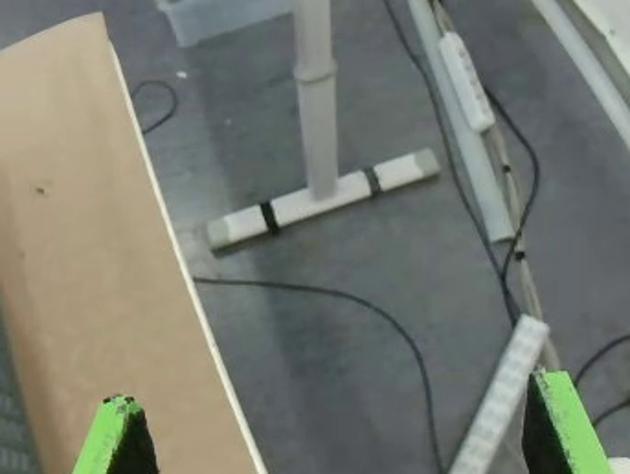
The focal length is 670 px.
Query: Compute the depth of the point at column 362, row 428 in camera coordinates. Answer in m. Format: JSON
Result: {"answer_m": 1.2}
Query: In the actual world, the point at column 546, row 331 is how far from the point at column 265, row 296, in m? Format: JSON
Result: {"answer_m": 0.6}
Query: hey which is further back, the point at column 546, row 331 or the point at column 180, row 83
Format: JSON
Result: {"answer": "point at column 180, row 83"}
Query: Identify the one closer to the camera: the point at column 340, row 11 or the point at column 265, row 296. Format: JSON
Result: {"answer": "point at column 265, row 296"}
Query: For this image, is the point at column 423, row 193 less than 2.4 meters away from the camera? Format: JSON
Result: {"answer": true}
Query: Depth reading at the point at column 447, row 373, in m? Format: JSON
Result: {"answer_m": 1.2}
